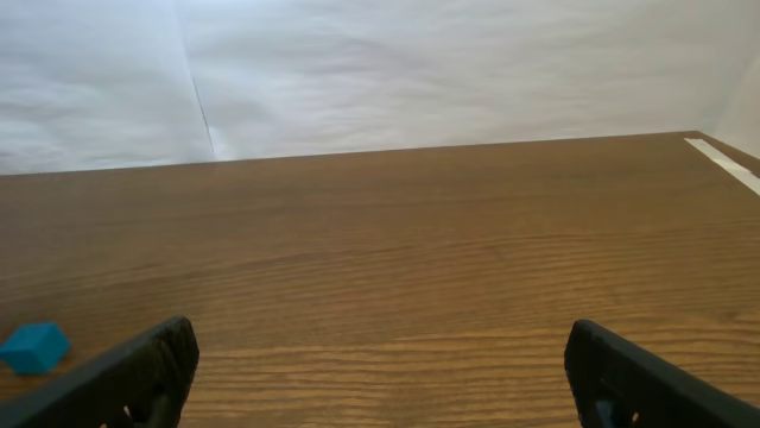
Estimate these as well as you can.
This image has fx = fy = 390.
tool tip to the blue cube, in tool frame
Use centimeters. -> left 26.2 cm, then down 15.1 cm, then forward 13.0 cm
